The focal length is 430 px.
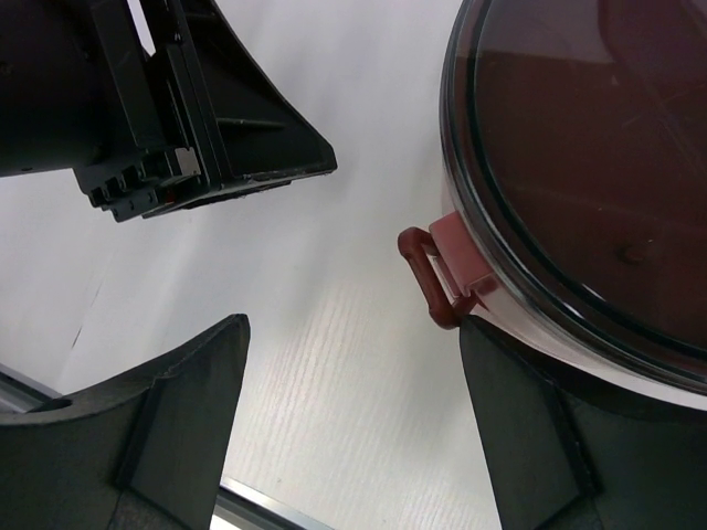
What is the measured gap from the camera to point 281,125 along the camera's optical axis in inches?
7.35

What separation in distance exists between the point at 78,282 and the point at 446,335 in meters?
0.276

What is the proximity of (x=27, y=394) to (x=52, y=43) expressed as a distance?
0.973ft

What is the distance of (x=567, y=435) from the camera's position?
75 mm

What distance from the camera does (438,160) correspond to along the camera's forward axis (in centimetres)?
28.7

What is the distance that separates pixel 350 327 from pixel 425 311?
0.050m

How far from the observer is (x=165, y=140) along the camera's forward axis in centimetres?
14.2

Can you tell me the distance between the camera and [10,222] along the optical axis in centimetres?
34.6

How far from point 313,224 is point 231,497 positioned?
0.190 m

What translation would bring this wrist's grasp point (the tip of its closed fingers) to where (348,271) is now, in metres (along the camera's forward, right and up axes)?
(0.140, -0.005, 0.018)

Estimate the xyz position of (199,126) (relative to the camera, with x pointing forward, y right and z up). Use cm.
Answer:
(14.4, -5.3, 4.8)

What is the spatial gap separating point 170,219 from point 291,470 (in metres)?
0.197

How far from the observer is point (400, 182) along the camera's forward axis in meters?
0.290

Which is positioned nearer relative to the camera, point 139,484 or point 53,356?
point 139,484

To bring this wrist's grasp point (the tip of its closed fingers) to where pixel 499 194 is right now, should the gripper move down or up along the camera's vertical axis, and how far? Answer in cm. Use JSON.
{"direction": "up", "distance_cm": 4.0}

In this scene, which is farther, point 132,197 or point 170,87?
point 132,197

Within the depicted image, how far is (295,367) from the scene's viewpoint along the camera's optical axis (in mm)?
287

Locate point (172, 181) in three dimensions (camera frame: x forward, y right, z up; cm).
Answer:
(15.0, -6.5, 3.1)

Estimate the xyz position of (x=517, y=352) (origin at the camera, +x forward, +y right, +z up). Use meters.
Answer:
(0.106, 0.039, -0.020)

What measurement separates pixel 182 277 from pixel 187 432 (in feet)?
0.766

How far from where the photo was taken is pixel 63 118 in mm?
136

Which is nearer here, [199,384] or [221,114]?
[199,384]

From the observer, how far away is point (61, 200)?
340 millimetres

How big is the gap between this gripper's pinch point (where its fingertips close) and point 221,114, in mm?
96

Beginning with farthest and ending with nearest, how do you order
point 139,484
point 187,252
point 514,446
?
point 187,252 → point 514,446 → point 139,484

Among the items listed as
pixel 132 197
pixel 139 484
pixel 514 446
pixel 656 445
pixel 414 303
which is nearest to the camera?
pixel 656 445

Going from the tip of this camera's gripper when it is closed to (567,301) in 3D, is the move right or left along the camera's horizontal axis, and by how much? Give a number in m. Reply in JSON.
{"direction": "right", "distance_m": 0.056}
